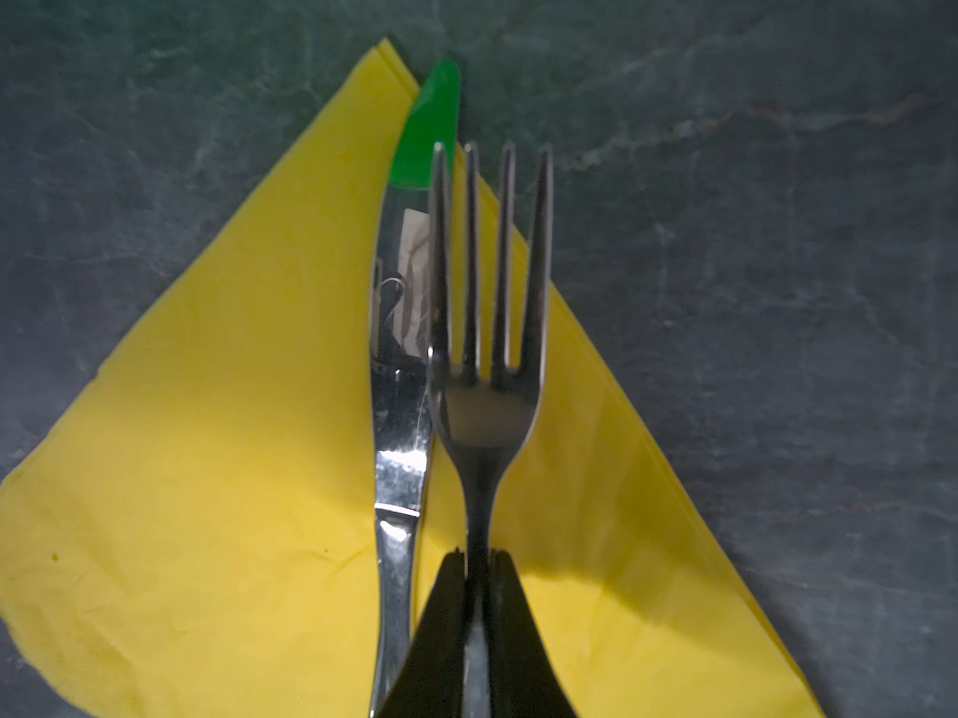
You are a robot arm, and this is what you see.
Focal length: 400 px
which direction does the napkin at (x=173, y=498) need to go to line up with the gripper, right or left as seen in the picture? right
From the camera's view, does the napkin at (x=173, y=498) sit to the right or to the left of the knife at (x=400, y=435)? left
